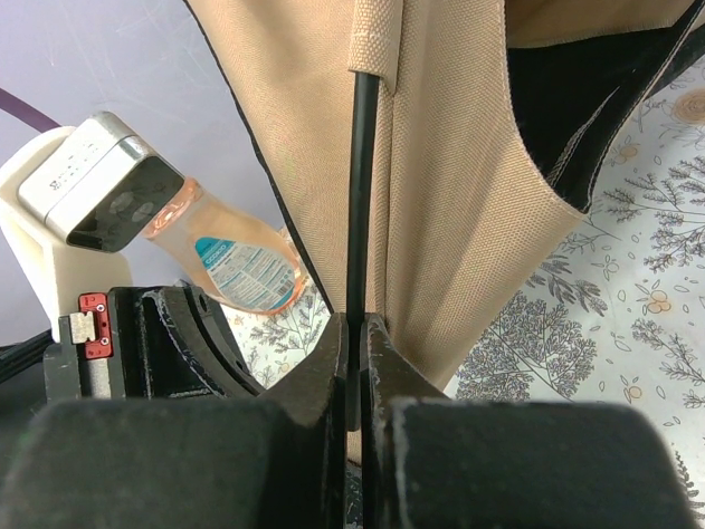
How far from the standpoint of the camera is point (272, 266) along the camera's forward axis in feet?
1.38

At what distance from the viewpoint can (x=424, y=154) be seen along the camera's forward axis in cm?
13.4

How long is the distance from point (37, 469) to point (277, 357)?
41.6 cm

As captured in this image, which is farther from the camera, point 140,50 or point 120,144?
point 140,50

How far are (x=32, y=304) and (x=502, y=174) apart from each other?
565 mm

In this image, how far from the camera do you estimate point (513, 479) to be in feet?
0.10

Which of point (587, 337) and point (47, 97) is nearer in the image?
point (587, 337)

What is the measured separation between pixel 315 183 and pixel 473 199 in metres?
0.06

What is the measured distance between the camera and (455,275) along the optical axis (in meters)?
0.14

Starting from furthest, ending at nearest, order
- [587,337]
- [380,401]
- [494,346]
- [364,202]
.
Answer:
[494,346], [587,337], [364,202], [380,401]

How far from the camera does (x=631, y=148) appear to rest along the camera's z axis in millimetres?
368

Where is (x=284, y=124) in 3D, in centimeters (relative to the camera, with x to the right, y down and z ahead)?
(-2.5, -5.1, 16.1)

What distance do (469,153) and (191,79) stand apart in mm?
396

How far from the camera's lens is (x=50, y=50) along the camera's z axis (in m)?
0.38

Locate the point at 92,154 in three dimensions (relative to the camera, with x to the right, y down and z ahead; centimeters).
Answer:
(-9.0, -3.8, 15.1)

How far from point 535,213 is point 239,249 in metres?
0.30

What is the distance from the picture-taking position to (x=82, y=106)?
1.355ft

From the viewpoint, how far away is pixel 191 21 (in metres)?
0.41

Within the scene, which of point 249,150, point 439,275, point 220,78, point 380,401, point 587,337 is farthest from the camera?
point 249,150

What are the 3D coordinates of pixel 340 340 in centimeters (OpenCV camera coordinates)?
(-0.3, 2.0, 11.3)

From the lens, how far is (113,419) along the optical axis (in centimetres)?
3.3

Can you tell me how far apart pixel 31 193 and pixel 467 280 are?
0.15m

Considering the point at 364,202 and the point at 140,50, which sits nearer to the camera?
the point at 364,202
